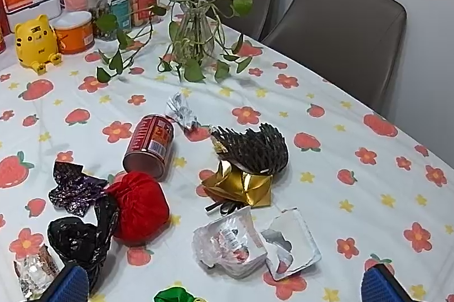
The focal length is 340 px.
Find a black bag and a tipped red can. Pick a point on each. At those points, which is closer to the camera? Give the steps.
Black bag: pixel (81, 237), depth: about 36.5 cm
Tipped red can: pixel (149, 143), depth: about 49.2 cm
Depths: 36.5 < 49.2
Closer to the camera: black bag
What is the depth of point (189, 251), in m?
0.451
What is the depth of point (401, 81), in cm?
107.7
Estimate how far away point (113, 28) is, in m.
0.690
